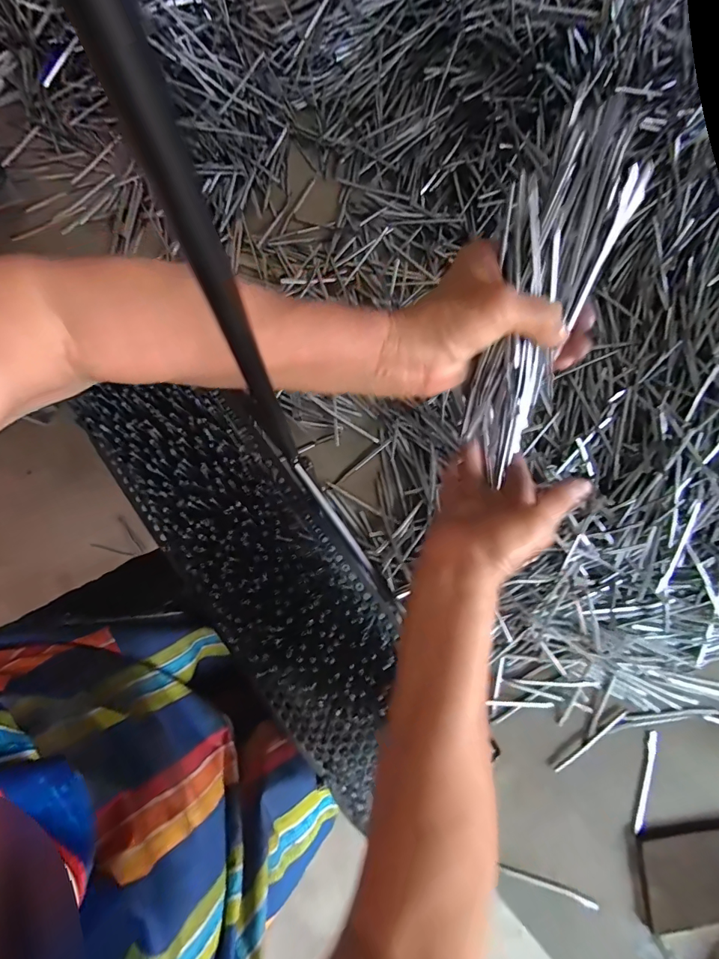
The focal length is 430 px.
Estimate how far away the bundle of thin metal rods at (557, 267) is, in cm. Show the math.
Edge pixels: (626, 100), (460, 438)
Real size ≈ 23.6 cm
Size in the image = √((626 - 460)² + (438 - 100)²) = 377 px
Depth = focal length · real size / size in the image = 430 · 23.6 / 377 = 26.9 cm
